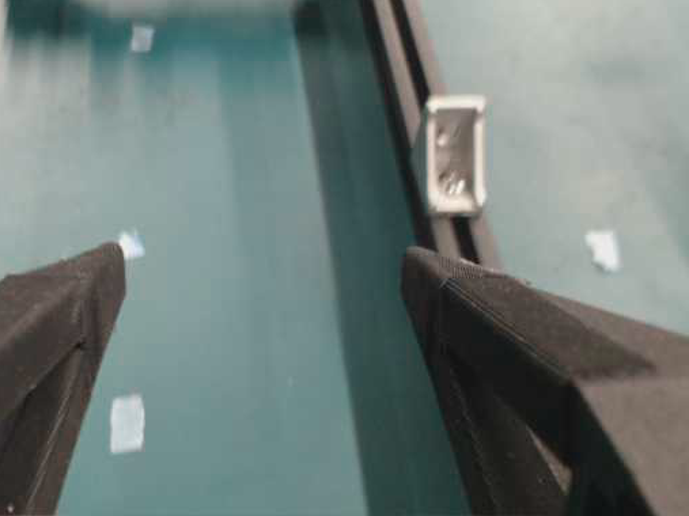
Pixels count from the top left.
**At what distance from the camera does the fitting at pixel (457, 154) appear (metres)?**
Estimated at 0.295 metres.

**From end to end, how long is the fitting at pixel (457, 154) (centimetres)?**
3.9 centimetres, roughly.

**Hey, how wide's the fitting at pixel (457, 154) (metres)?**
Around 0.023 metres across.

